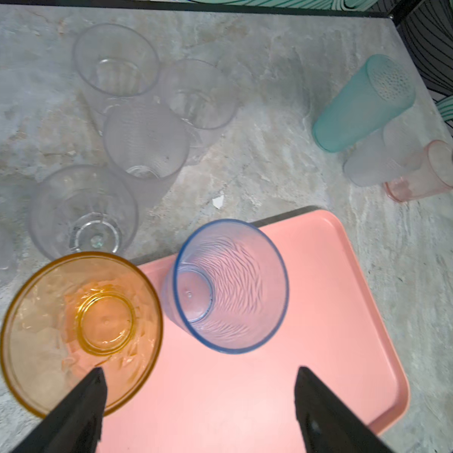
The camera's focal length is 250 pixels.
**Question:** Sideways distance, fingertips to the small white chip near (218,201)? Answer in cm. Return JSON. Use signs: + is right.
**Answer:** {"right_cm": 2.4}

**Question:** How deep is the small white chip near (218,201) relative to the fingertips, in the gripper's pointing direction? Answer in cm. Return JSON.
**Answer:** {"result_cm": 26.2}

